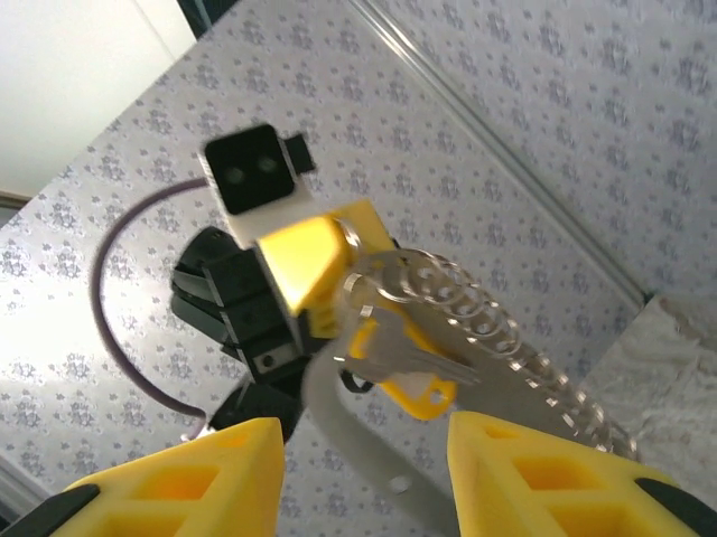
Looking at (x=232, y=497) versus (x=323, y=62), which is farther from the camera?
(x=323, y=62)

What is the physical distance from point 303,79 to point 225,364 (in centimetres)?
53.9

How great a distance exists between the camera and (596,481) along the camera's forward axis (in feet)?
0.209

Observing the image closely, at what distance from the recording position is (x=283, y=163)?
238 millimetres

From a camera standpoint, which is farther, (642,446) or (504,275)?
(504,275)

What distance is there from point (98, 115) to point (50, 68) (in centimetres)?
50.8

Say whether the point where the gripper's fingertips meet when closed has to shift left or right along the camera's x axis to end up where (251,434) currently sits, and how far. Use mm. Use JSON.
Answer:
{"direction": "left", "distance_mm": 21}

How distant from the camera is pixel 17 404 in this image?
747 millimetres

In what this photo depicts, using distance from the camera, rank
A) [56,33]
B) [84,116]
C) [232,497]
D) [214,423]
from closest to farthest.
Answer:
[232,497]
[214,423]
[56,33]
[84,116]

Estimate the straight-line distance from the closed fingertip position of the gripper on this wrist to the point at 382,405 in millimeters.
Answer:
763

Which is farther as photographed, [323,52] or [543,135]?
[323,52]

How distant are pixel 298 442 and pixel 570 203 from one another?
68.0cm

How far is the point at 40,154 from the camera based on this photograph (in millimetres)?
2413

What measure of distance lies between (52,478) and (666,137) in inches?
42.89

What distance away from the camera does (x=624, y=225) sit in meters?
0.763

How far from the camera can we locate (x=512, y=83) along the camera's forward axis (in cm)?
69.0

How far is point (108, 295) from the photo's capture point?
2.503 ft

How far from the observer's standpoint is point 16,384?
74.6 cm

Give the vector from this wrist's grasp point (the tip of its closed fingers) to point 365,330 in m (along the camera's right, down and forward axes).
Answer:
(0.001, -0.016, 0.046)

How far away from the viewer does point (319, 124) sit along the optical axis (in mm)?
808

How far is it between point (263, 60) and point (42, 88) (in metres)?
1.947

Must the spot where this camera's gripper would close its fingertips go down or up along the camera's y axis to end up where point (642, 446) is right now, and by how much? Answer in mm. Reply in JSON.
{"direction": "down", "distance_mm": 215}

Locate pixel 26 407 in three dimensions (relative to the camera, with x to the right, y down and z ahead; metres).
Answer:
(-0.577, 0.240, 0.748)

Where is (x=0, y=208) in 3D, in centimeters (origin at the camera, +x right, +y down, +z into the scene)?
(-203.5, -34.2, 245.2)

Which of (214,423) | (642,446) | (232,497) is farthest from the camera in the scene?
(642,446)

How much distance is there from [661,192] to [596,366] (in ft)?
1.108

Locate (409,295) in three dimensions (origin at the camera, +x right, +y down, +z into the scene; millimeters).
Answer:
(17, 9, 147)
